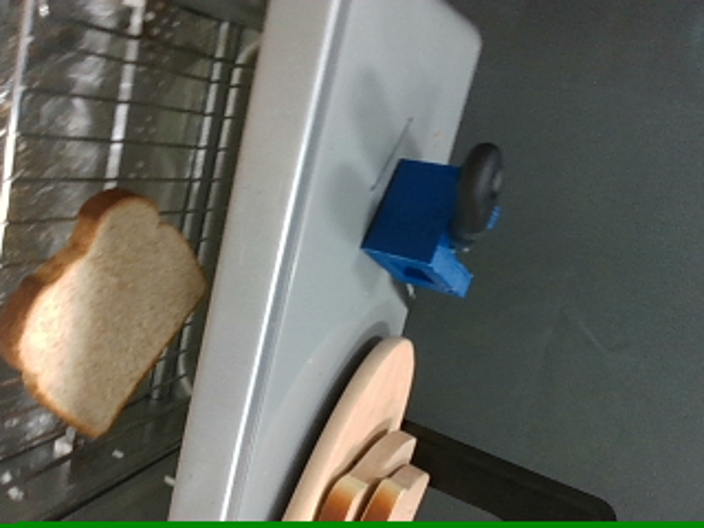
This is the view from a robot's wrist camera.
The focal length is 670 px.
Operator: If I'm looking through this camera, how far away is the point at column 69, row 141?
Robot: Approximately 0.367 metres.
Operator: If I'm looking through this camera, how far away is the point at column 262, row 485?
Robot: Approximately 0.298 metres.
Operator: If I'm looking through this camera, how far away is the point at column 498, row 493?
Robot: Approximately 0.405 metres.
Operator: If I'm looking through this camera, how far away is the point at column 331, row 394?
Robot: Approximately 0.343 metres.
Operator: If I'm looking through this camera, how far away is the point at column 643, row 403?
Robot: Approximately 0.514 metres.
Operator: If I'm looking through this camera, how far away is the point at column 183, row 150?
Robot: Approximately 0.447 metres.
